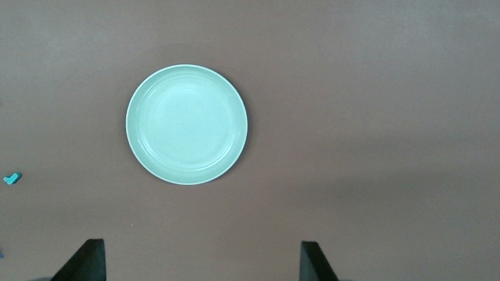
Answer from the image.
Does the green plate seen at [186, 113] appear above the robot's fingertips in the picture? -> yes
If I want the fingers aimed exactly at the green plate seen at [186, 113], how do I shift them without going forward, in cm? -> left by 5.4 / up by 3.8
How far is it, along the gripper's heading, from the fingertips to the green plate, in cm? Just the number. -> 40.1
